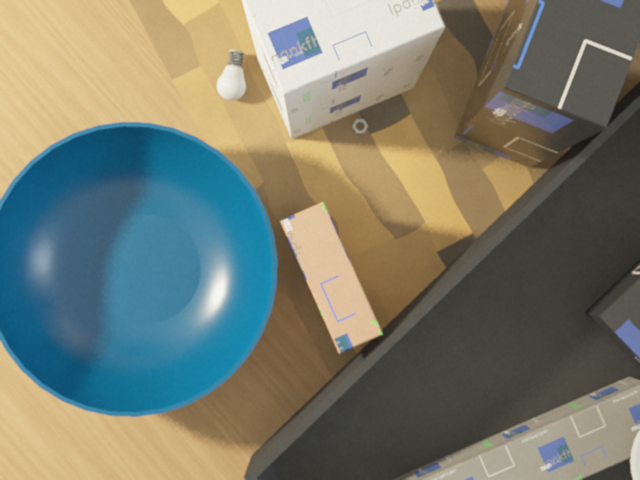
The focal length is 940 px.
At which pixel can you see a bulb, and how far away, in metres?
(232, 77), 0.669 metres

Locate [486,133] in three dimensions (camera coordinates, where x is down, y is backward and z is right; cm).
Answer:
(-7.1, -62.9, 11.1)

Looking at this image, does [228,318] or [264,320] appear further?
[228,318]

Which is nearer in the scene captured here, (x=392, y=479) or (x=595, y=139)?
(x=595, y=139)

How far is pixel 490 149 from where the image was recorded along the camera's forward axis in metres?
0.68

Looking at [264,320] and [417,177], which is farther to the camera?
[417,177]

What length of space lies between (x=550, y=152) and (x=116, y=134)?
28.9cm

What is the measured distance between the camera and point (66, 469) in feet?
2.23

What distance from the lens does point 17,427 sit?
680mm

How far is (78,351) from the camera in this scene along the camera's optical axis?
0.66 meters

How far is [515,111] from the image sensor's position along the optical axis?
1.779ft

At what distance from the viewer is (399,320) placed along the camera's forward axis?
64.0 centimetres

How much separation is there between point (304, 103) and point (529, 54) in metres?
0.14

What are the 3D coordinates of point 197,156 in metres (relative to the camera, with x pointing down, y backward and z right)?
(-0.058, -0.648, -0.084)

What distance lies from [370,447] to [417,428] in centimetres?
3.6

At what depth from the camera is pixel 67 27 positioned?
69.0cm

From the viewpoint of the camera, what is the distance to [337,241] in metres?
0.61

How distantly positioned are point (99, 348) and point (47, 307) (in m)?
0.05
